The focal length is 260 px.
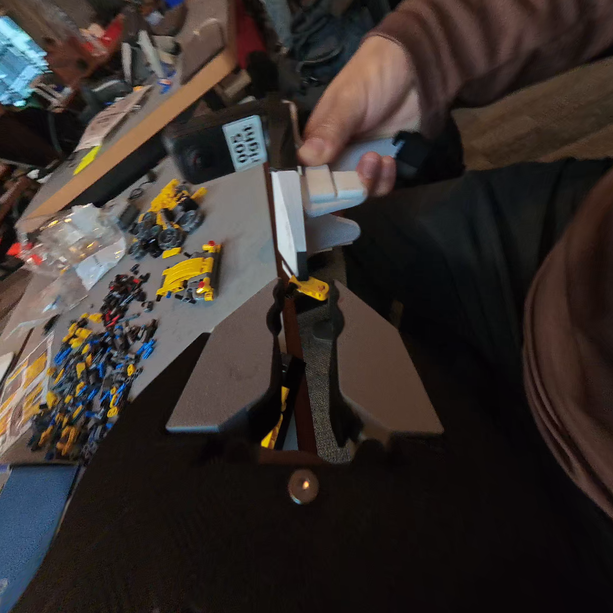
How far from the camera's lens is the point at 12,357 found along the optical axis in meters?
0.510

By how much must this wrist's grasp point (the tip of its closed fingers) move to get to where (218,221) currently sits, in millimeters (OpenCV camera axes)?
(-130, -112, 229)

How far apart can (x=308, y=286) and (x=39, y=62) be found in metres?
7.884

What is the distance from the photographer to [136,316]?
364 millimetres

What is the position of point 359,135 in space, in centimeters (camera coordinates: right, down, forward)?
(4.0, -12.8, 19.2)

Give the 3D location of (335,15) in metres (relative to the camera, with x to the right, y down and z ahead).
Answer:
(0.081, -0.807, 0.713)

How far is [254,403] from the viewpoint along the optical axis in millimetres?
69

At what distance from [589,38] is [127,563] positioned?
1.199 ft

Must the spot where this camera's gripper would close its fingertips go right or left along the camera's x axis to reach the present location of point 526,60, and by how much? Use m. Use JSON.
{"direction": "right", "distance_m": 0.161}

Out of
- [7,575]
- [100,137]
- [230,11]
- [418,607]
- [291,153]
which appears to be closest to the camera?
[418,607]

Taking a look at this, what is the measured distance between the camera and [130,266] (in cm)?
45.2

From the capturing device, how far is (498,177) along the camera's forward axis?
0.978 feet

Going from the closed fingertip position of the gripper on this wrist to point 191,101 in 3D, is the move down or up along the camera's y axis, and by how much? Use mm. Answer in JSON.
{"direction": "up", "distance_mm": 416}

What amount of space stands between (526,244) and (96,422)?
50.0 cm

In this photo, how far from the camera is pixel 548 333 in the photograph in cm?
20.6

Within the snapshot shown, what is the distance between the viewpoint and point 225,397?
7.1cm

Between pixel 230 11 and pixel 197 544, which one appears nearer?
pixel 197 544

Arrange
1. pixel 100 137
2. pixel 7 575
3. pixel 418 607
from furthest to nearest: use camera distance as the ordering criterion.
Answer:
pixel 100 137
pixel 7 575
pixel 418 607

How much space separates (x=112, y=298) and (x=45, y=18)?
7899mm

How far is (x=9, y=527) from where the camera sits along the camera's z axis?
0.224 metres

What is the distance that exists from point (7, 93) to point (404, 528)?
7548 millimetres

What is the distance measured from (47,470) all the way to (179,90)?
659 millimetres

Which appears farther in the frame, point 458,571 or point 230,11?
point 230,11

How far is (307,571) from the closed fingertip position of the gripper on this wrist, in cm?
12.6

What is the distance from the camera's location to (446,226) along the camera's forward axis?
0.994ft

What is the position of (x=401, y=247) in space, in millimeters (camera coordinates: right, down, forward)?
(124, -76, 336)

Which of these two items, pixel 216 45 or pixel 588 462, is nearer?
pixel 588 462
